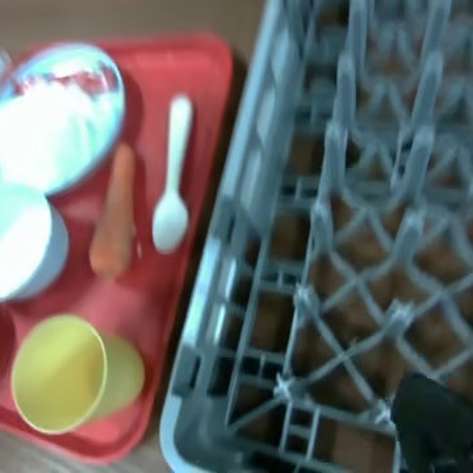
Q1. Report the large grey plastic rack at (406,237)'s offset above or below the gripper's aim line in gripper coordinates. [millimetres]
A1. 35mm down.

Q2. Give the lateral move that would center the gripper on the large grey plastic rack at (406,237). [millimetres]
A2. 127mm right.

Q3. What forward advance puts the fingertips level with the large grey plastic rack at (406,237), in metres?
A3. 0.16m.

